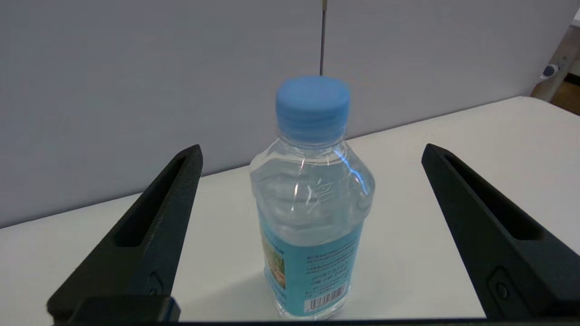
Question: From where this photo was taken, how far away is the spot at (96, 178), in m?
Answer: 0.308 metres

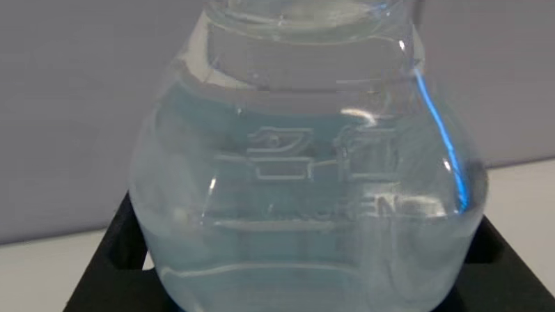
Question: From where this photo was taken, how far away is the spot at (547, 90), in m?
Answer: 0.350 metres

